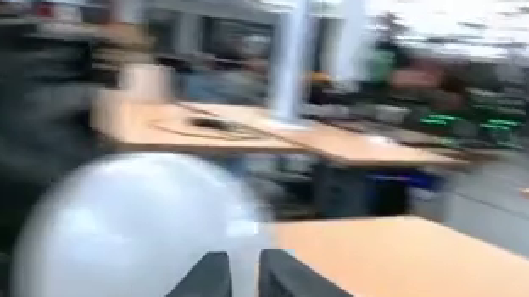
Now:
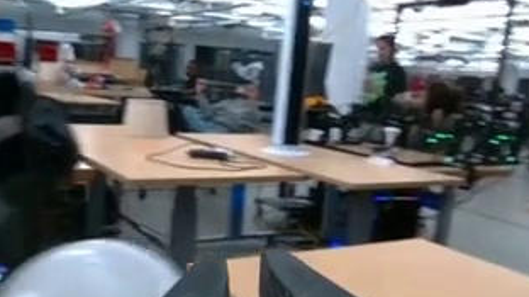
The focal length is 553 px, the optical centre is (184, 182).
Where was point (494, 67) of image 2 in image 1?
[494, 52]
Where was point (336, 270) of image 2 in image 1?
[334, 241]
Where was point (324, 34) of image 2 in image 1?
[335, 9]
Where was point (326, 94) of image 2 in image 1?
[327, 70]
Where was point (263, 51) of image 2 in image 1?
[263, 24]
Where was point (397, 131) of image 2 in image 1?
[396, 111]
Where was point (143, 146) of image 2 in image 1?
[145, 112]
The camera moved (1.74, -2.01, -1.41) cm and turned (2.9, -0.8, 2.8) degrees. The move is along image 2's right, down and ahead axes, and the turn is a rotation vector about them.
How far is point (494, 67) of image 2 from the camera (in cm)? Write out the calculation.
Match in image 1: (494, 52)
Lens distortion: small
Corrected for the turn = (494, 52) rotated by (-2.9, 0.8, -2.8) degrees = (495, 65)
Disparity in y = 65 - 67 = -2 px, too small to triangulate
Estimated depth: about 469.9 cm
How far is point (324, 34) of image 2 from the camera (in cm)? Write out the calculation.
Match in image 1: (335, 9)
Lens distortion: small
Corrected for the turn = (335, 9) rotated by (-2.9, 0.8, -2.8) degrees = (333, 31)
Disparity in x = 333 - 324 = 9 px, too small to triangulate
Estimated depth: about 390.4 cm
